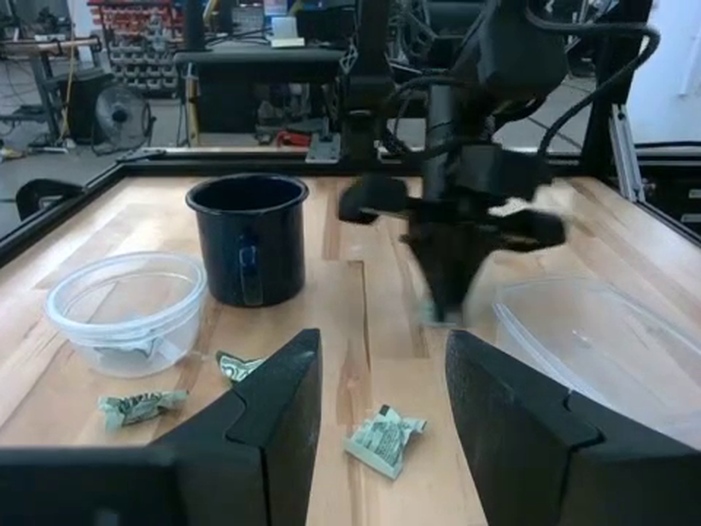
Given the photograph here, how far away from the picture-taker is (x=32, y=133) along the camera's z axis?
3.498 meters

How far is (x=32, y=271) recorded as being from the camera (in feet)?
1.529

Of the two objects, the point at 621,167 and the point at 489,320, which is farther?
the point at 621,167

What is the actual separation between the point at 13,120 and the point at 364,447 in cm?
413.9

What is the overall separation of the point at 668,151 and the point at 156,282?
2.743 ft

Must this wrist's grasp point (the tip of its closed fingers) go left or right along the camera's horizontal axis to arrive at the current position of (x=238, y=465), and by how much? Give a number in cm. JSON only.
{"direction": "left", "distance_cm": 2.0}

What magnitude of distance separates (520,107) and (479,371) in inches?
10.84

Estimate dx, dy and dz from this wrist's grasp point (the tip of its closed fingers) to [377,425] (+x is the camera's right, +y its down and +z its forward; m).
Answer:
(0.008, 0.079, 0.178)

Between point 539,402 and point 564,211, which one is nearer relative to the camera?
point 539,402

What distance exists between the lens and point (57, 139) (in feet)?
10.906

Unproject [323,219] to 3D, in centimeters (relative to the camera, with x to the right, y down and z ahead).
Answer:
(-3.3, -5.2, 57.6)

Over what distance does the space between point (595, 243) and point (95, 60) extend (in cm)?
384.7

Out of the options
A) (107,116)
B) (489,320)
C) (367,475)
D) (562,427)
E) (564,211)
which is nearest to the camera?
(562,427)

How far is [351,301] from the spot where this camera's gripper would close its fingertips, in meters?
0.317

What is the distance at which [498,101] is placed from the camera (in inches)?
12.08

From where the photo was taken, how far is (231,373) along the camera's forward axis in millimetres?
328

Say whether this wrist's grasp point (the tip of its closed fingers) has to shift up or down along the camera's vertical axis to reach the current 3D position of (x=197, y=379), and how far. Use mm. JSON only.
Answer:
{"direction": "down", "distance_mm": 63}

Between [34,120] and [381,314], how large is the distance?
12.903ft

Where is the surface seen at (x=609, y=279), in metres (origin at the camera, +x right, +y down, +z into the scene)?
(0.253, 0.017, 0.463)

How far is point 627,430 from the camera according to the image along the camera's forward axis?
63 millimetres

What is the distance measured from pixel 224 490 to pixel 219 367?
0.316m

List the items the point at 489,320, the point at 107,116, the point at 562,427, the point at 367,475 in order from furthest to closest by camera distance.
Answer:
the point at 107,116, the point at 489,320, the point at 367,475, the point at 562,427

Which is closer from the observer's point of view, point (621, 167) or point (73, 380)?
point (73, 380)

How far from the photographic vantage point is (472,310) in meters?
0.418

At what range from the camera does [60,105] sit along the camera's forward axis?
3.340 meters

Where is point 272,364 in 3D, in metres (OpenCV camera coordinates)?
(-0.014, 0.018, 0.085)

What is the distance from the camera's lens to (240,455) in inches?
2.14
